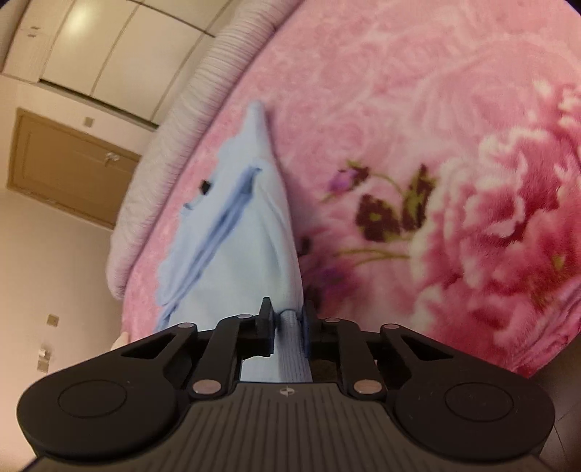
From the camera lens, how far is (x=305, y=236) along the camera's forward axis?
0.240 meters

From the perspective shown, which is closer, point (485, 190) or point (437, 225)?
point (485, 190)

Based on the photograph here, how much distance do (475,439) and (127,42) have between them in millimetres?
2478

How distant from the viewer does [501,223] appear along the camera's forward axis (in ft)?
0.359

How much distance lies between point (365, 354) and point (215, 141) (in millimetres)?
721

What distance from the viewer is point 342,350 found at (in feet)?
0.247

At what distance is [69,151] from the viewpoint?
1.769 metres

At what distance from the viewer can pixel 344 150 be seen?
0.241 metres

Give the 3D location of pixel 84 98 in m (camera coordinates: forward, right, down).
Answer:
(1.564, -1.759, -1.273)

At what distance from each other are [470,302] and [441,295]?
0.060 ft

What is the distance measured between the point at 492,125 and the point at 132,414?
212 mm

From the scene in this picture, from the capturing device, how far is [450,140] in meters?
0.147

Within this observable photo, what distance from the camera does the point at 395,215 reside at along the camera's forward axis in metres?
0.170

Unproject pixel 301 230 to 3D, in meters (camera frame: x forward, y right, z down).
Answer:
(0.247, 0.012, -0.014)

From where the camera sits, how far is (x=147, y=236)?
1.063m

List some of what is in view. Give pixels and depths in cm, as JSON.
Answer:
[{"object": "brown door", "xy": [69, 167], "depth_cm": 186.3}]

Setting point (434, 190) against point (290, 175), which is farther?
point (290, 175)

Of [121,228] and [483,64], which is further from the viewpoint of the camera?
[121,228]
